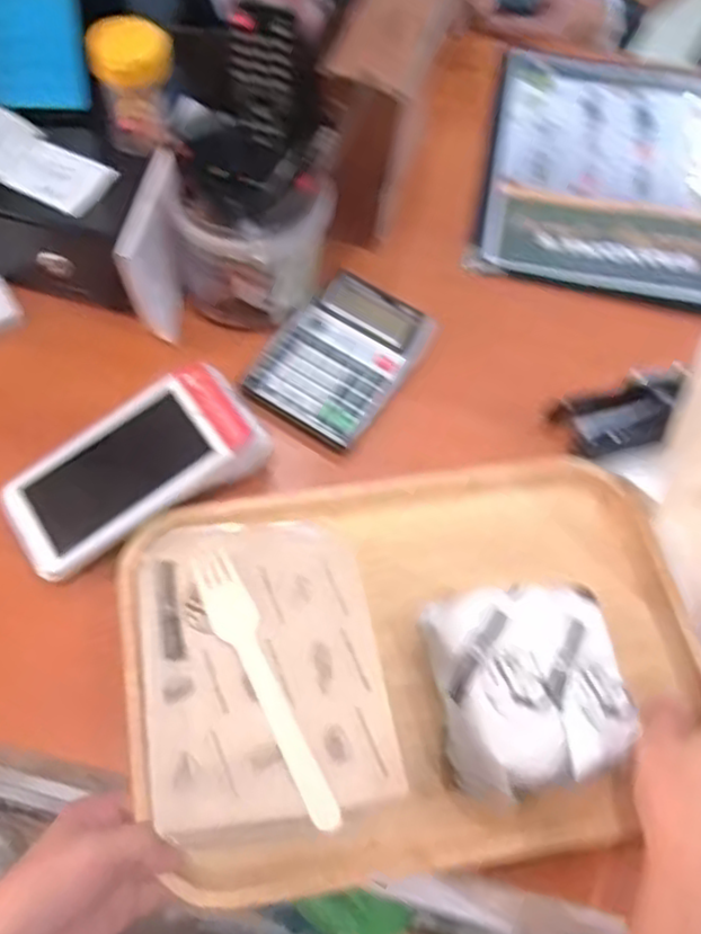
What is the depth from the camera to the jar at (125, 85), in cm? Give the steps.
Opposite edges: (130, 14), (130, 154)
True span across the line of sight ≈ 9.8 cm
Span in pixels = 154 - 14 = 140 px
Focal length ≈ 790 px
Depth = focal length · true span / span in pixels = 790 · 9.8 / 140 = 55.3 cm
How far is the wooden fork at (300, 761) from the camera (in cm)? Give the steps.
Opposite edges: (202, 553), (339, 827)
True span across the line of sight ≈ 16.2 cm
Span in pixels = √((339 - 202)² + (827 - 553)²) = 306 px
Depth = focal length · true span / span in pixels = 790 · 16.2 / 306 = 41.8 cm
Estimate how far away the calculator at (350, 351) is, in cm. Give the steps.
Opposite edges: (390, 294), (292, 423)
True span across the line of sight ≈ 12.1 cm
Span in pixels = √((390 - 292)² + (423 - 294)²) = 162 px
Depth = focal length · true span / span in pixels = 790 · 12.1 / 162 = 59.0 cm
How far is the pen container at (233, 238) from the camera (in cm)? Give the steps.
Opposite edges: (332, 131), (206, 317)
True span across the line of sight ≈ 16.5 cm
Span in pixels = √((332 - 206)² + (317 - 131)²) = 225 px
Depth = focal length · true span / span in pixels = 790 · 16.5 / 225 = 57.9 cm
